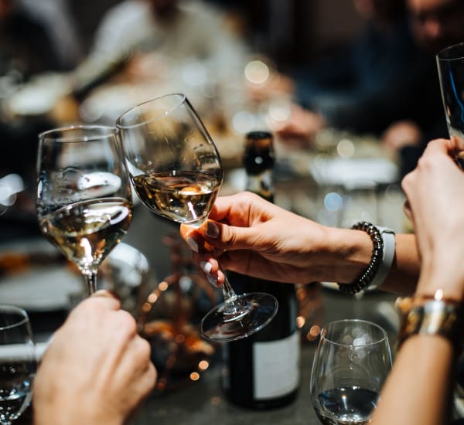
distance camera the dark wine bottle seen at (x=278, y=340)
[inches]
Answer: It's about 33.4 in away.
Distance of the black beaded bracelet seen at (x=373, y=263) from camera < 70 in? True or false?
Answer: true
How far is pixel (x=98, y=316) away from the black beaded bracelet seen at (x=373, y=263)? [inches]
Answer: roughly 11.5 in
Can you estimate how far pixel (x=236, y=321) is from the dark wine bottle seen at (x=278, y=340)? [inches]
Answer: roughly 2.4 in
Depth-wise, which is further back, pixel (x=98, y=316) or pixel (x=236, y=321)?
Answer: pixel (x=236, y=321)
